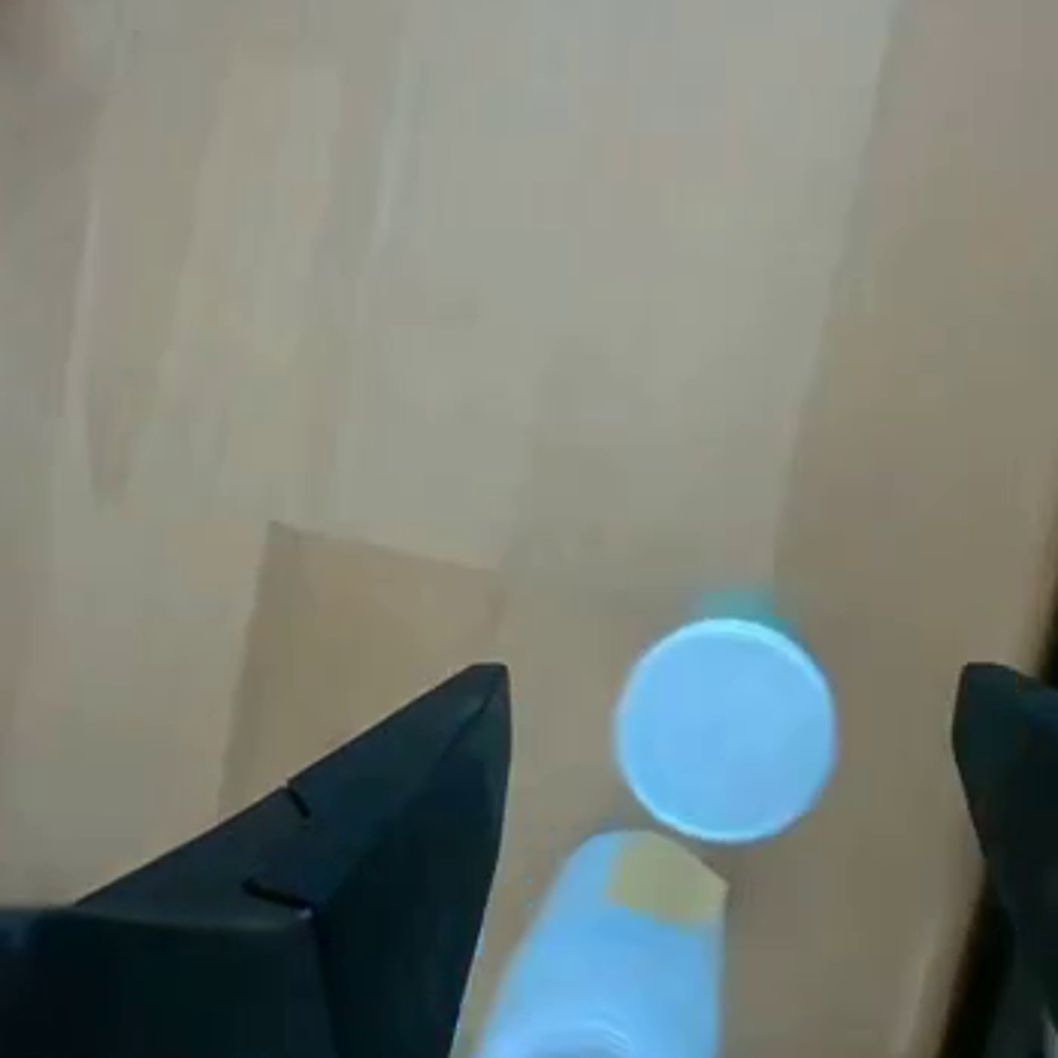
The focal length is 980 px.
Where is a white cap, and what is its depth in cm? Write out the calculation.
Pixel: (726, 717)
Opposite edges: (725, 618), (725, 841)
Span in pixels = 841 − 618 = 223 px
Actual span ≈ 2.6 cm
Distance from the camera = focal length × actual span ÷ span in pixels = 980 × 2.6 ÷ 223 = 11.4 cm
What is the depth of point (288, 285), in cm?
18.2
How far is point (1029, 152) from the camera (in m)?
0.168
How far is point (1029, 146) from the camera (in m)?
0.168
